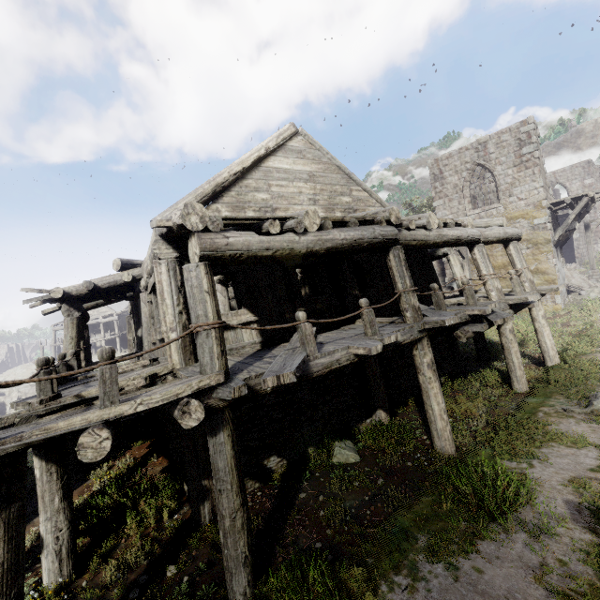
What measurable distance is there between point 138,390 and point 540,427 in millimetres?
8068

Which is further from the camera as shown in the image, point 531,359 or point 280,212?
point 531,359

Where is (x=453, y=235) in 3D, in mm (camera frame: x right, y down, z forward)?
(4279, -1793, 8375)

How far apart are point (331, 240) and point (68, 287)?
840 centimetres

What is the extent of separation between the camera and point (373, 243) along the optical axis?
6.43 metres

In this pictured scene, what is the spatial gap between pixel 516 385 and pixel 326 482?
6.63 metres

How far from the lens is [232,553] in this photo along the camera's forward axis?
154 inches

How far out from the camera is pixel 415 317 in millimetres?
6645

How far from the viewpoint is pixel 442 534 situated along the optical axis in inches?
162

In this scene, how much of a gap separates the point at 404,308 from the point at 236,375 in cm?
409

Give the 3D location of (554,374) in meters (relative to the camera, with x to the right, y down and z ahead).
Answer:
(7.36, 2.16, 8.68)

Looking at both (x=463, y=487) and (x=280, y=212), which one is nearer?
(x=463, y=487)

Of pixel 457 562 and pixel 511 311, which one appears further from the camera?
pixel 511 311

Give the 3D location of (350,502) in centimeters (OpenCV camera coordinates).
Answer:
(93, 374, 555)

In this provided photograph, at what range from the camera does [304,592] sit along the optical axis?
3.54 meters

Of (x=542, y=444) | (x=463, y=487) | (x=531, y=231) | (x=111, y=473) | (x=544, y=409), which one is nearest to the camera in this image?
(x=463, y=487)

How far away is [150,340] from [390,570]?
8.01 metres

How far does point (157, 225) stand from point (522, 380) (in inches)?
410

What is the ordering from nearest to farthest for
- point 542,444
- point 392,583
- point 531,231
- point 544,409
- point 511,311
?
point 392,583, point 542,444, point 544,409, point 511,311, point 531,231

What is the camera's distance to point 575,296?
19688 millimetres

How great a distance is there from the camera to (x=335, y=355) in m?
5.20

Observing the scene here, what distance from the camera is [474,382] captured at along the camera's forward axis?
1032 cm

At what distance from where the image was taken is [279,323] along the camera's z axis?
7383 millimetres
